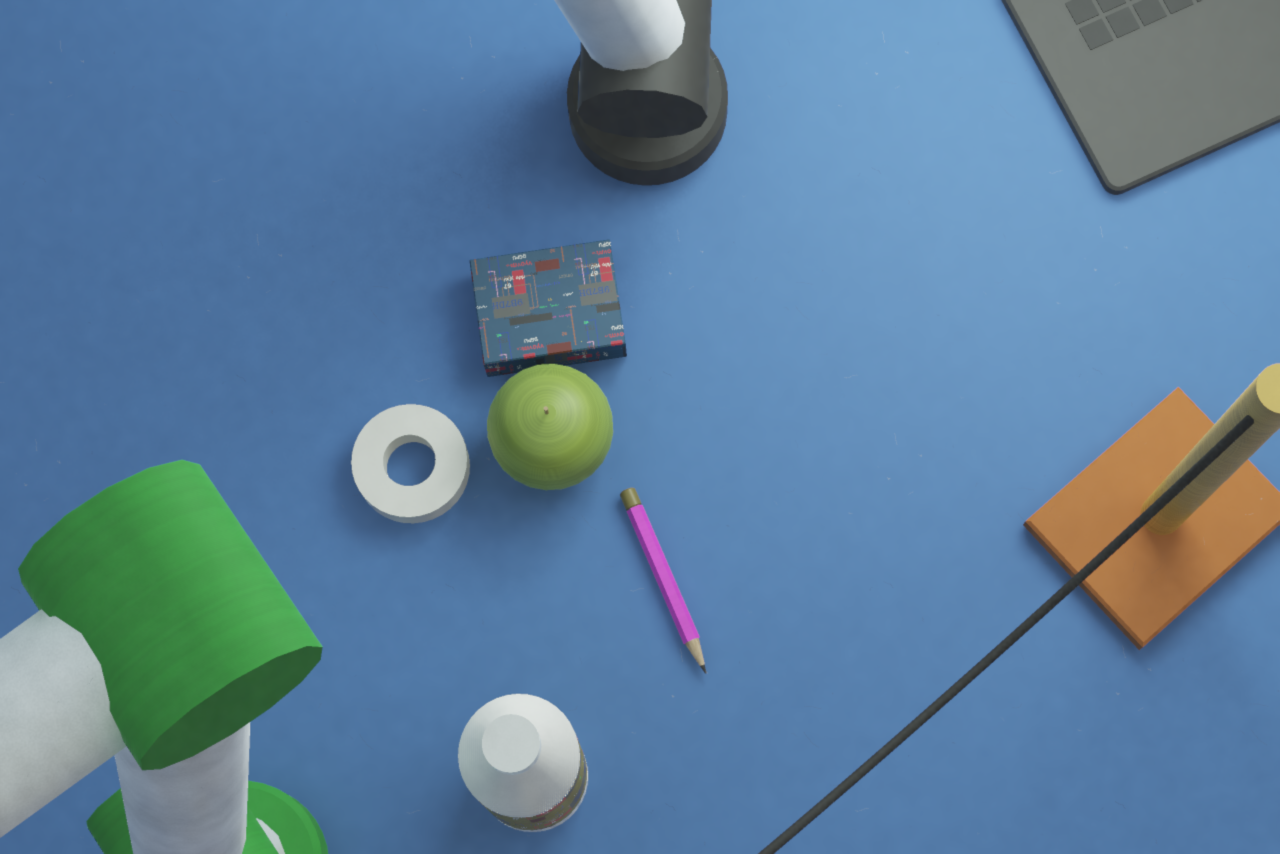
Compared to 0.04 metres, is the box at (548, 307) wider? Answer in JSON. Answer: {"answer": true}
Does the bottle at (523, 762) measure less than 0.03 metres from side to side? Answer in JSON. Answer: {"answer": false}
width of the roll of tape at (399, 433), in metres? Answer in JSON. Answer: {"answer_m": 0.07}
